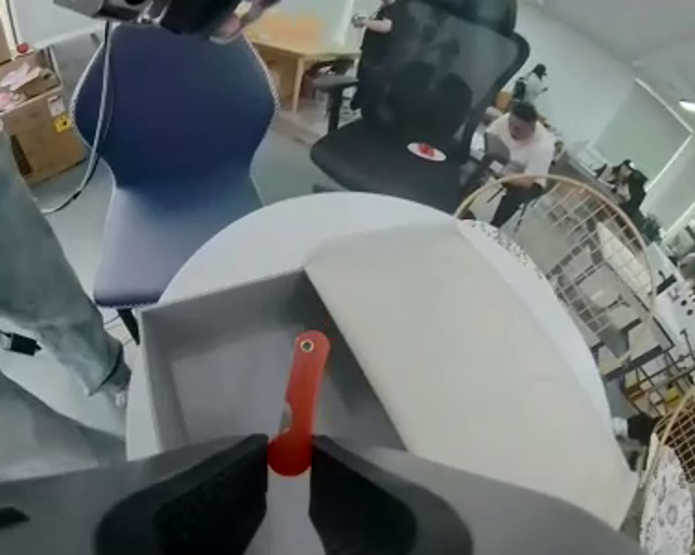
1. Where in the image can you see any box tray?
(190, 373)
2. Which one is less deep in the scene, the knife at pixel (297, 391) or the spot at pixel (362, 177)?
The knife at pixel (297, 391).
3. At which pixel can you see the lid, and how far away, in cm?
(445, 318), 17.0 cm
